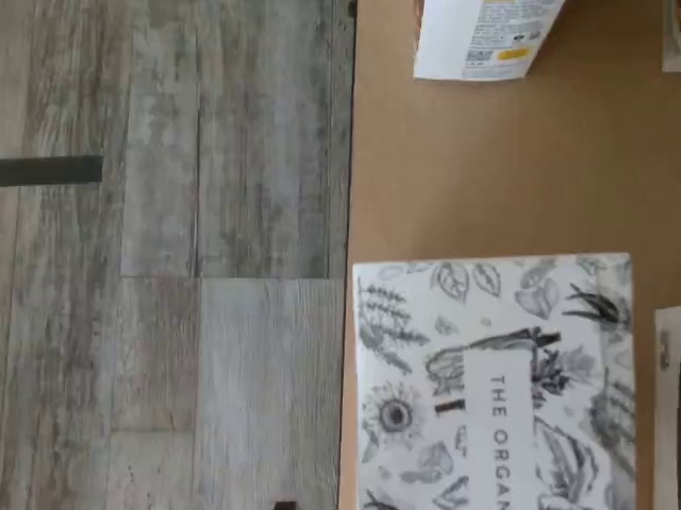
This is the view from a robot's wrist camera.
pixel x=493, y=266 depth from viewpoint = 14.7 cm
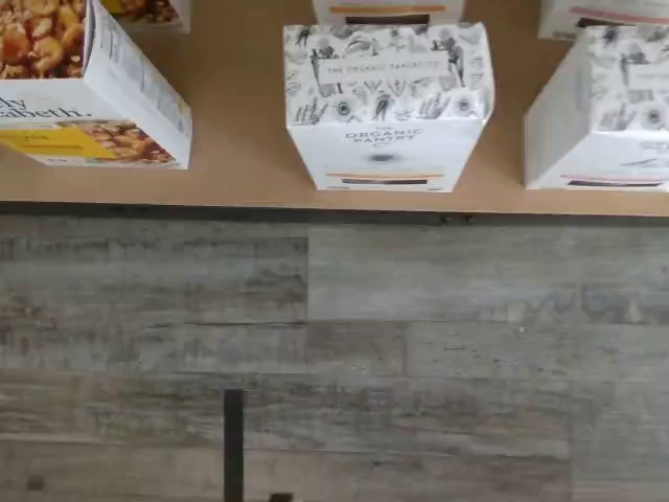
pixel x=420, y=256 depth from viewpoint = 61.9 cm
